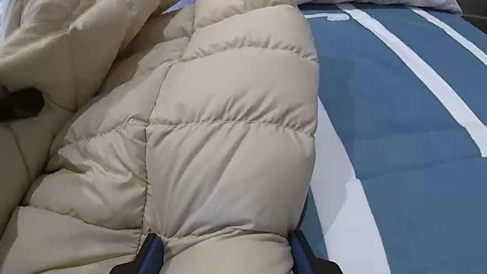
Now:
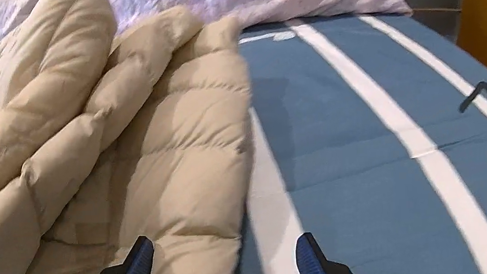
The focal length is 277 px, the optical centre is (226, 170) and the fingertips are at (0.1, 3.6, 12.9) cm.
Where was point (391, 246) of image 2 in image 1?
[465, 250]
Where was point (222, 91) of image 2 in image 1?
[290, 55]
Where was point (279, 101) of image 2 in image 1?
[341, 80]
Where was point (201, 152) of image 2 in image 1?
[270, 131]
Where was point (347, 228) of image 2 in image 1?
[422, 227]
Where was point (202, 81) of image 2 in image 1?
[264, 39]
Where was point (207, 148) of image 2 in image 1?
[279, 128]
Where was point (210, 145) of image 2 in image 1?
[283, 126]
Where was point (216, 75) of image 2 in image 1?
[281, 34]
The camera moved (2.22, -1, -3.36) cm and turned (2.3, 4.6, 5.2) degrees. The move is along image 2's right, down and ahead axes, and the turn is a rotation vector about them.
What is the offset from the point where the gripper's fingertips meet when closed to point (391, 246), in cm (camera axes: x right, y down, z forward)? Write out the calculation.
In image 1: (465, 250)
Lens distortion: too large to triangulate
Estimated depth ≈ 14.1 cm
Right of the camera ≈ 10.0 cm
Down from the camera ≈ 4.6 cm
Offset = (right, down, depth) − fingertips = (10.0, 4.6, 14.1) − (0.1, 3.6, 12.9) = (9.9, 1.0, 1.2) cm
Between the fingers? no
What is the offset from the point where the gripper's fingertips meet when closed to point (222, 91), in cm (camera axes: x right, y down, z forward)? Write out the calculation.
In image 1: (290, 55)
Lens distortion: too large to triangulate
Estimated depth ≈ 16.1 cm
Right of the camera = (x − centre x) × depth ÷ focal length = (222 − 226) × 16.1 ÷ 277 = -0.2 cm
Down from the camera = (y − centre y) × depth ÷ focal length = (91 − 170) × 16.1 ÷ 277 = -4.6 cm
Offset = (right, down, depth) − fingertips = (-0.2, -4.6, 16.1) − (0.1, 3.6, 12.9) = (-0.3, -8.2, 3.2) cm
Between the fingers? no
